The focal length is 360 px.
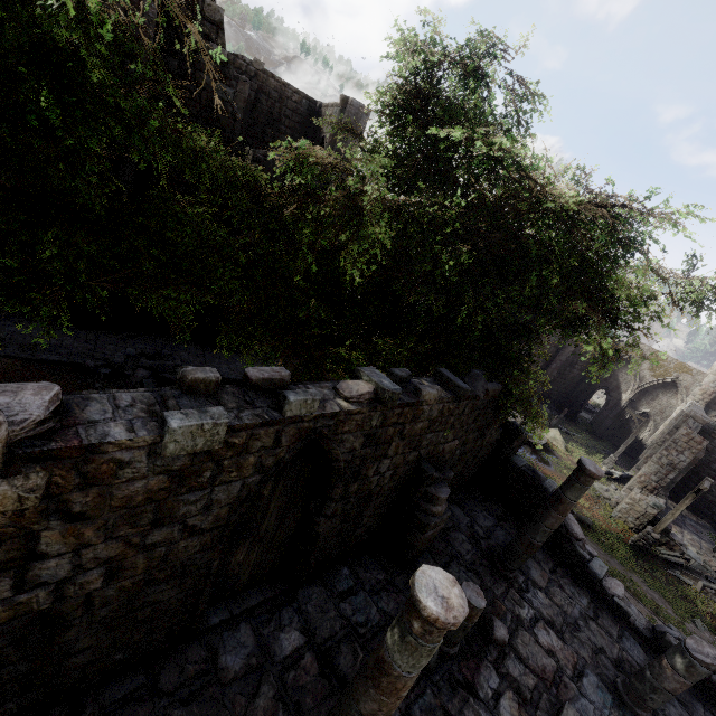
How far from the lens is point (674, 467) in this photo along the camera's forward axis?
2159 centimetres

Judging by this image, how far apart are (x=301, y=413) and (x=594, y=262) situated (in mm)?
6414

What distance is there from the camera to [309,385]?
17.5 ft

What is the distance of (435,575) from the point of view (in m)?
3.89

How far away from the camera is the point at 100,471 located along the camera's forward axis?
3176mm

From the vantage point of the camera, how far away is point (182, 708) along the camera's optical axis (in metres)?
5.14

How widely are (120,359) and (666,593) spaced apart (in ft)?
80.7

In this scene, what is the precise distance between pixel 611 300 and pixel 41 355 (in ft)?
54.3

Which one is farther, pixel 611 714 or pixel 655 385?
pixel 655 385

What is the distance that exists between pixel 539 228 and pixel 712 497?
30.6 meters

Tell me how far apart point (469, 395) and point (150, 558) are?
20.9 feet

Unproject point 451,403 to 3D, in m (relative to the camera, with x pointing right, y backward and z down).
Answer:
(1.99, -7.62, 0.96)

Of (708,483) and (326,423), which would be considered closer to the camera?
(326,423)

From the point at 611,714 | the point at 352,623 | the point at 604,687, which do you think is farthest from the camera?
the point at 604,687

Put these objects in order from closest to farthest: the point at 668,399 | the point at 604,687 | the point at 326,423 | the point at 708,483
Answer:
the point at 326,423
the point at 604,687
the point at 708,483
the point at 668,399

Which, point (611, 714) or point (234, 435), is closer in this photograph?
point (234, 435)

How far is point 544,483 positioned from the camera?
462 inches

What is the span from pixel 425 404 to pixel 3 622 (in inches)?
237

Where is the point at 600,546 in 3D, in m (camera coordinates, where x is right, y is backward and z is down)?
(11.15, -16.48, 8.68)

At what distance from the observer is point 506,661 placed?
7824 mm

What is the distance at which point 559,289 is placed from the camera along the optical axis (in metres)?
7.26

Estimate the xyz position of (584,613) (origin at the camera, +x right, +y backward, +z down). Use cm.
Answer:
(630, -995, 711)

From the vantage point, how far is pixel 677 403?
33.1 meters
